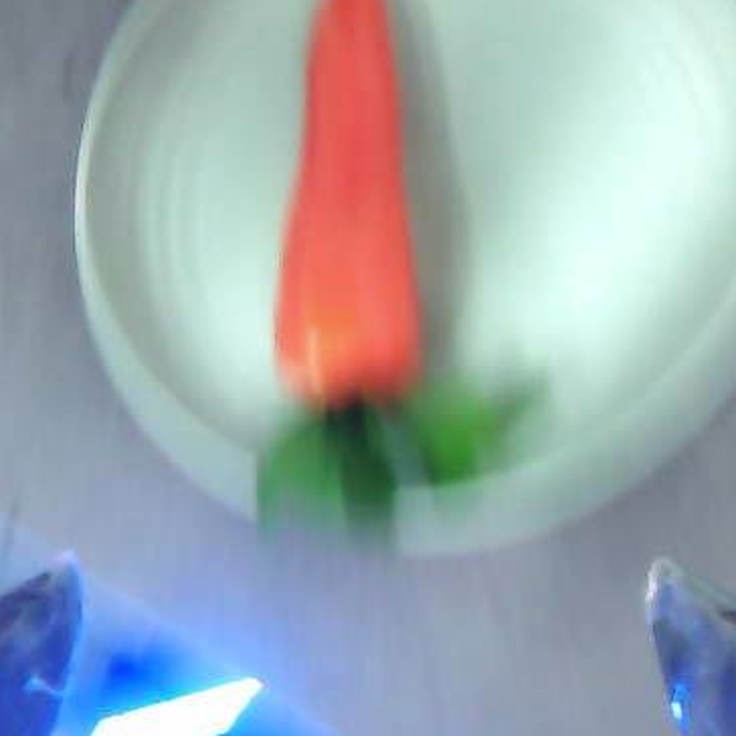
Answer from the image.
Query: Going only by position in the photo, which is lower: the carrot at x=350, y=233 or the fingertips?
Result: the fingertips
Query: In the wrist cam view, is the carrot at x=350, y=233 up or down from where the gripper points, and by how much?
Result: up 29mm
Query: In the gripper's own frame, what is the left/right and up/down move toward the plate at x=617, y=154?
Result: right 71mm; up 47mm
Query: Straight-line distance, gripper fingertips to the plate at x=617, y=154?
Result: 174mm
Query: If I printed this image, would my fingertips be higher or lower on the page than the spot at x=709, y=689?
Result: higher
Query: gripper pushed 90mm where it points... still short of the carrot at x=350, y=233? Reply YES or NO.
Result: YES
